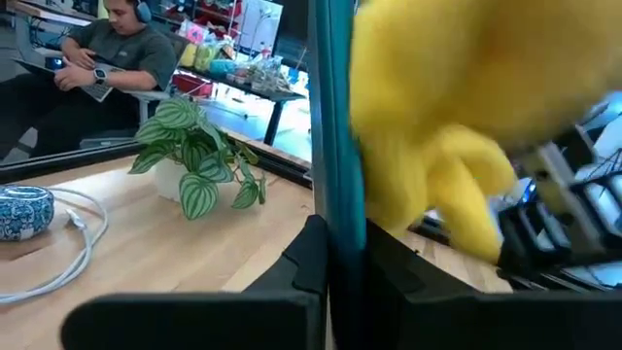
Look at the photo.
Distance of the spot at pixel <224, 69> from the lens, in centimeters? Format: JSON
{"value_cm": 246.1}

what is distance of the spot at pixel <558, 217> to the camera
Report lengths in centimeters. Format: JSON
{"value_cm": 14.1}

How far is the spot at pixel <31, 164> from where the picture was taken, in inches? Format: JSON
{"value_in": 17.0}

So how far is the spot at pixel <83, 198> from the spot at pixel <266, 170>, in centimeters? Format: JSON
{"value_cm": 37.4}

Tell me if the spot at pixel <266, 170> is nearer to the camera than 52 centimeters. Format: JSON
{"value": false}

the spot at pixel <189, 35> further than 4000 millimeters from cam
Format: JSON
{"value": false}

